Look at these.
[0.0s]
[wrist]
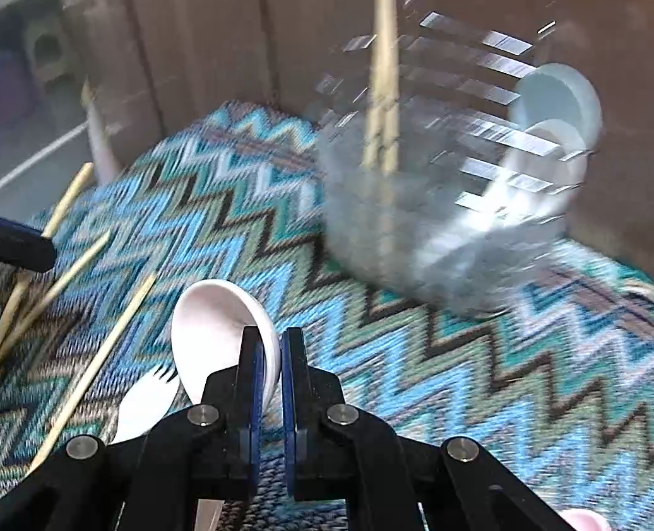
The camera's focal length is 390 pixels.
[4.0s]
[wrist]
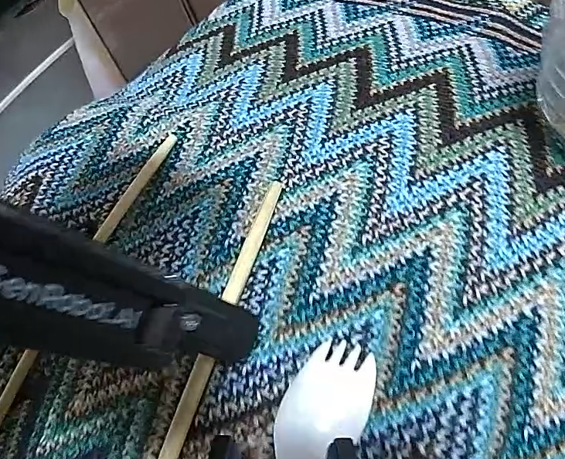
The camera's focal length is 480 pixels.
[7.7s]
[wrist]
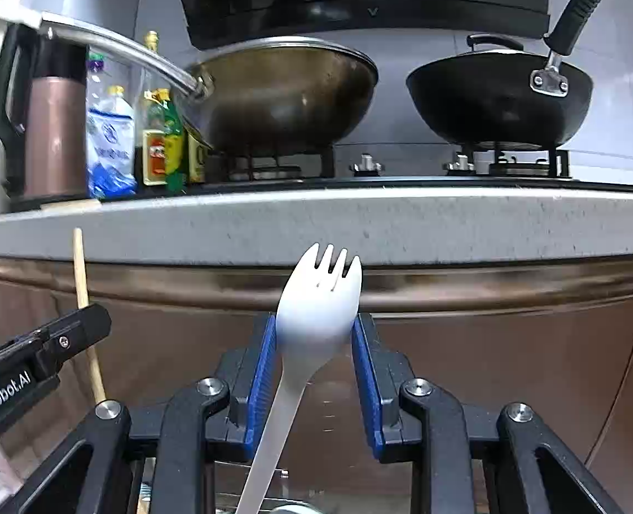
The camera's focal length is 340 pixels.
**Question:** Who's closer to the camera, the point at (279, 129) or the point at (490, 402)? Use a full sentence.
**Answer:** Depth-wise, of the point at (279, 129) and the point at (490, 402), the nearer is the point at (490, 402).

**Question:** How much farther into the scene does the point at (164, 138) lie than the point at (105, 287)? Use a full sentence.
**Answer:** The camera's distance to the point at (164, 138) is greater than its distance to the point at (105, 287) by 35cm.

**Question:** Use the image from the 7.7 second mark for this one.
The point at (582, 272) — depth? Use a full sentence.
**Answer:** The distance from the camera to the point at (582, 272) is 19cm.

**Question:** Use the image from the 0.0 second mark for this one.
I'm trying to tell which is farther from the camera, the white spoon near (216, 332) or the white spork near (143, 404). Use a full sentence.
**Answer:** In terms of distance to the camera, between the white spoon near (216, 332) and the white spork near (143, 404) the larger belongs to the white spork.

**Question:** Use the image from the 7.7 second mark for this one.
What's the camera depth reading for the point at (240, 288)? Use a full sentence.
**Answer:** Relative to the camera, the point at (240, 288) sits at a depth of 23cm.

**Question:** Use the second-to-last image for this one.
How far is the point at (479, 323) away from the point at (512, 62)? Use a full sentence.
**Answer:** Between the point at (479, 323) and the point at (512, 62), the distance is 15cm.

